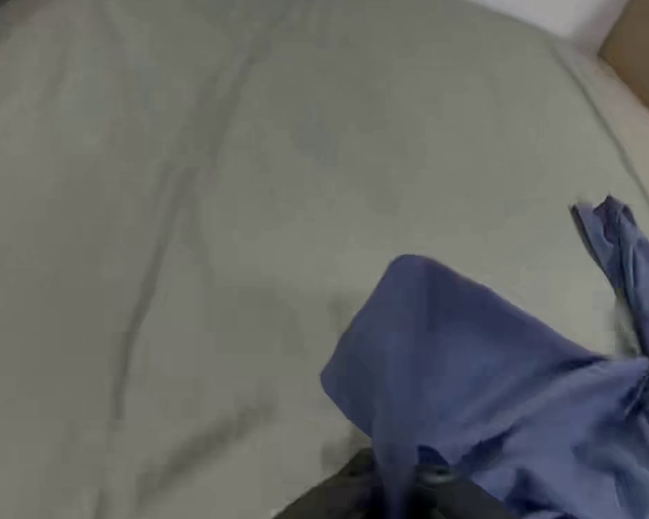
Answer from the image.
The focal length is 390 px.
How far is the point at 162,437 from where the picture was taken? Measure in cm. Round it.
around 18 centimetres

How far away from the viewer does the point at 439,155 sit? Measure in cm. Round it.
around 34 centimetres

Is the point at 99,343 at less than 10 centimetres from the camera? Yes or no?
no

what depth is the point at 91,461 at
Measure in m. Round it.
around 0.16 metres

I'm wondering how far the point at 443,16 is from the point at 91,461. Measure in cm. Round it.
around 80 centimetres

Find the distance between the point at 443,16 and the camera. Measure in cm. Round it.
around 63 centimetres

